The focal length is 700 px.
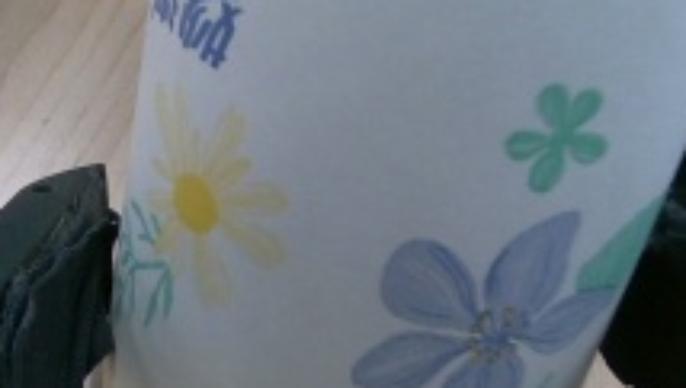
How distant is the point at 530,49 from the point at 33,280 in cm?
5.3

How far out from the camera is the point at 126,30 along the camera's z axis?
23.8 cm

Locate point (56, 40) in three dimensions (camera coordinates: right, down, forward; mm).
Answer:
(-97, -52, 225)

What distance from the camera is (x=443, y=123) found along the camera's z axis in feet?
0.180

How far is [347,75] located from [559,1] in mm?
16

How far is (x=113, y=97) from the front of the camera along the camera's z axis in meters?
0.219

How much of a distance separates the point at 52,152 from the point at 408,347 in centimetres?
16.8

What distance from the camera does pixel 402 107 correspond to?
0.054 meters

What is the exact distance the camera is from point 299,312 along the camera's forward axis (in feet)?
0.204

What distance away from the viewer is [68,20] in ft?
0.760

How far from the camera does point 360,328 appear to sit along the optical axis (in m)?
0.062

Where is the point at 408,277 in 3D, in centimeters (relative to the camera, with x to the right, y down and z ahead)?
(0.5, 0.7, 6.0)

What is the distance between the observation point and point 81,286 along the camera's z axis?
8.2 centimetres

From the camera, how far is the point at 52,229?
0.250 ft

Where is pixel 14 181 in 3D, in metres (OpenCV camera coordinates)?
(-0.094, -0.004, 0.191)
